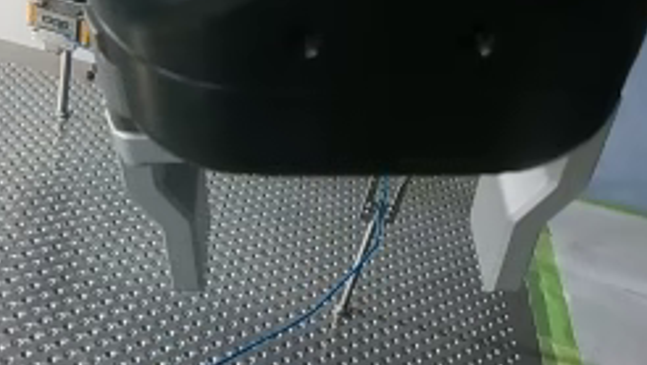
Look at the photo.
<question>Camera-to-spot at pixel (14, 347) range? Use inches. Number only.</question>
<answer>23.3</answer>
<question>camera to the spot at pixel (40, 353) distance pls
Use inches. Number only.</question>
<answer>23.4</answer>
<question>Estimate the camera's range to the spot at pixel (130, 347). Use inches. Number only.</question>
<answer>24.7</answer>
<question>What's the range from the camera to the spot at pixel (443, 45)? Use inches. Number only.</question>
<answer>3.4</answer>
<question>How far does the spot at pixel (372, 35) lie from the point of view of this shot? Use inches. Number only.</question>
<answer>3.4</answer>
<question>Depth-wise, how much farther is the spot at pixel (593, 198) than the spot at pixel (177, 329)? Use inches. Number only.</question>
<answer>19.2</answer>
